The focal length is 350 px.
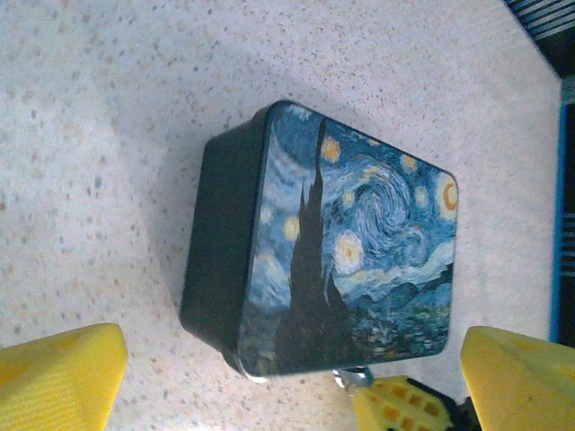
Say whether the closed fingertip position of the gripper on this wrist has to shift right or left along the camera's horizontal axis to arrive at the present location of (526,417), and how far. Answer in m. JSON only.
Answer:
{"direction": "right", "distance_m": 0.046}

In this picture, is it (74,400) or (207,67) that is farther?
(207,67)

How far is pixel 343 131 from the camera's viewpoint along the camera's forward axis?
18.6 cm

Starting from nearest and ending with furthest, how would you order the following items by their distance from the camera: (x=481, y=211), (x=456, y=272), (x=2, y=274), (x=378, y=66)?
(x=2, y=274) < (x=378, y=66) < (x=456, y=272) < (x=481, y=211)

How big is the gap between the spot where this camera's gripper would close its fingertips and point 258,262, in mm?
62

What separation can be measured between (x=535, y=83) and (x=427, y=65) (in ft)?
1.106

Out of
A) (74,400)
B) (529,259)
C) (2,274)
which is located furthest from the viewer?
(529,259)

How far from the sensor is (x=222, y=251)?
17.1 centimetres

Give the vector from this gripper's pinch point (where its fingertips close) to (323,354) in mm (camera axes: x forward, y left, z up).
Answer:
(81, -17, -35)

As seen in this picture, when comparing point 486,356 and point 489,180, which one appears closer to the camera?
point 486,356

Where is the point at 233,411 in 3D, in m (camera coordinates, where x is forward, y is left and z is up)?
(0.226, 0.035, -0.128)

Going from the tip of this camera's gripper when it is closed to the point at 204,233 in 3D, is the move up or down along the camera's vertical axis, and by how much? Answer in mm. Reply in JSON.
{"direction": "up", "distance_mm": 24}

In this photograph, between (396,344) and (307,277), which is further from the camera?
(396,344)

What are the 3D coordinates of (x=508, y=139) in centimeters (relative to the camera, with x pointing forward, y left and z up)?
(50.1, -31.9, 10.9)

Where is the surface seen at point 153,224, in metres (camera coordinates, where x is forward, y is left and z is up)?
(0.199, 0.076, -0.005)

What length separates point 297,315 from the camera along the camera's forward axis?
6.50 inches

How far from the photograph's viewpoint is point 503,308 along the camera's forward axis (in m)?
0.477

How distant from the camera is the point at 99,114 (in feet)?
0.601

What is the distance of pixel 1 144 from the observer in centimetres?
15.8

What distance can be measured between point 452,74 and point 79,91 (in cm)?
39.3

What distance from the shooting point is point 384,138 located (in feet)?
1.074

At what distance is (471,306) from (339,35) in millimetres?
343

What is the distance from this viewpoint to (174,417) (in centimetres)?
20.3

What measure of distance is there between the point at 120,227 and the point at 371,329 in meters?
0.149

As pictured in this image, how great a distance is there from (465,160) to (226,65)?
324mm

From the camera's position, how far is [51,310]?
16.8 centimetres

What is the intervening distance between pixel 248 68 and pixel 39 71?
12.2 cm
